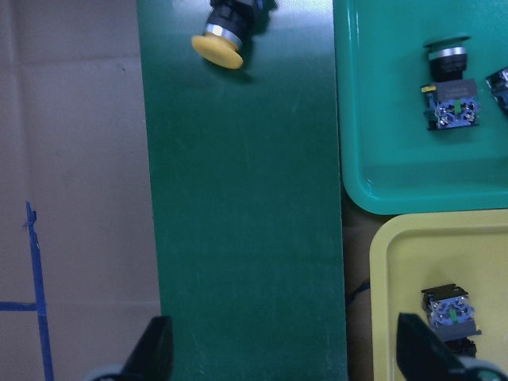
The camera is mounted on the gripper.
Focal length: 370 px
Relative to the end effector, the yellow cap located at (217, 49) falls on the left.
Measured in the wrist cam image, the yellow cap located at (217, 49)'s vertical distance from the end effector's aim line is 14.8 cm up.
The fingertips would draw level with the yellow cap located at (217, 49) after a forward move of 11.0 cm.
